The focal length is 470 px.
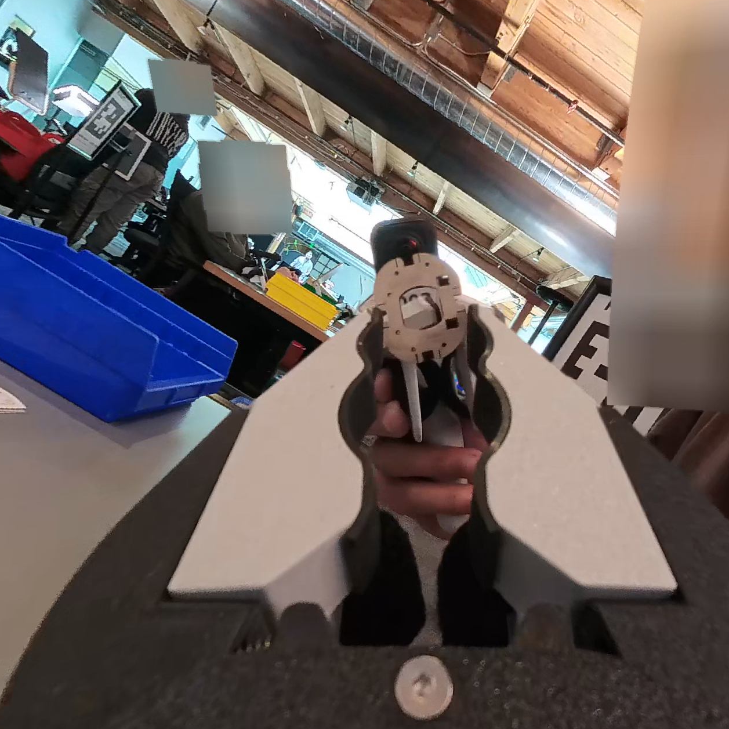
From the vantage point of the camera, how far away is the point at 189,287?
7.079ft

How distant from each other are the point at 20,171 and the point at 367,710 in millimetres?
3286

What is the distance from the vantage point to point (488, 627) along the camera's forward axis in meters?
0.253

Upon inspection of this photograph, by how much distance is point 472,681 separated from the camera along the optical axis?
0.049m

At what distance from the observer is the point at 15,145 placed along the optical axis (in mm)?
2643

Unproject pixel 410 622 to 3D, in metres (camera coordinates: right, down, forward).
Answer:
(0.036, 0.181, 0.324)

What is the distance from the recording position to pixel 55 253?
708mm

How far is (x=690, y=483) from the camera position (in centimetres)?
7.1

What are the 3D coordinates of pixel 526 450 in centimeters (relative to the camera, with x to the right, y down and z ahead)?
(3.0, 1.6, 8.1)

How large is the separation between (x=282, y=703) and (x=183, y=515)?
1.41 inches

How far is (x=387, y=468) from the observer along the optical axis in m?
0.255

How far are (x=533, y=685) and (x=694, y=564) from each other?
3.2cm

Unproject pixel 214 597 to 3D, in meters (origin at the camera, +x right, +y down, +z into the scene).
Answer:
(-0.019, 0.031, 0.066)

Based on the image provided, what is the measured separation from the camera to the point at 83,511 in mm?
373

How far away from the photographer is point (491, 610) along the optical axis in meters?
0.250
